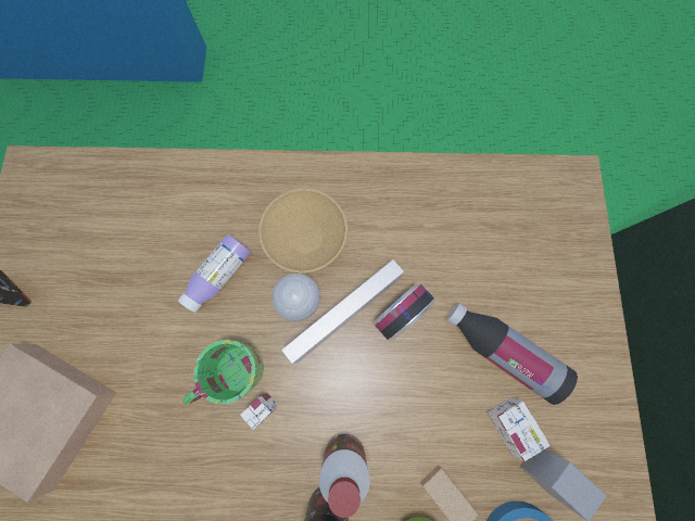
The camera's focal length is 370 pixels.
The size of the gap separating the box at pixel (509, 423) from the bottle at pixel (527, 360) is 2.0 cm.
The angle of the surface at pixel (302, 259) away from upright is 52°.
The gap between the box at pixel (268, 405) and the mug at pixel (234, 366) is 1.3 cm.
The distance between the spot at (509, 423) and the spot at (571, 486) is 8.6 cm.
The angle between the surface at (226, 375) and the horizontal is 0°.
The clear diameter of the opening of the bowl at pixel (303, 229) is 12.2 cm.
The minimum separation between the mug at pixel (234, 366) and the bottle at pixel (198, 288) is 6.5 cm.
